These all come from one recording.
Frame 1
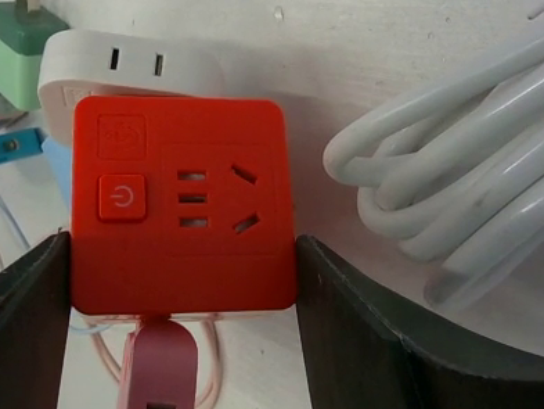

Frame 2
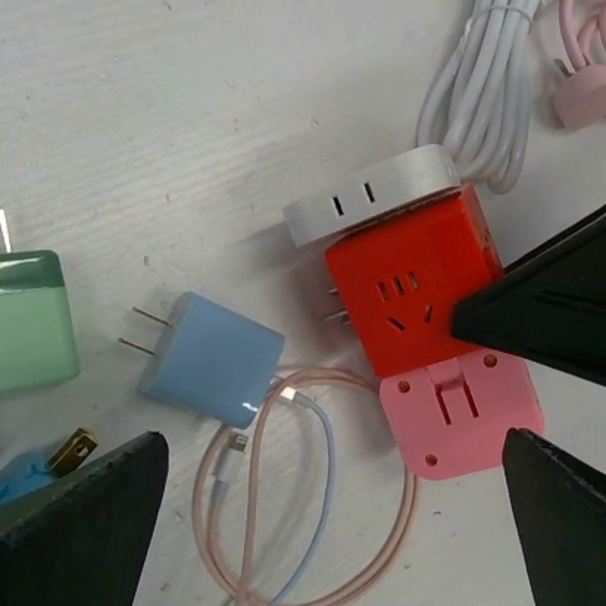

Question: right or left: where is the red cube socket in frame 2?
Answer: right

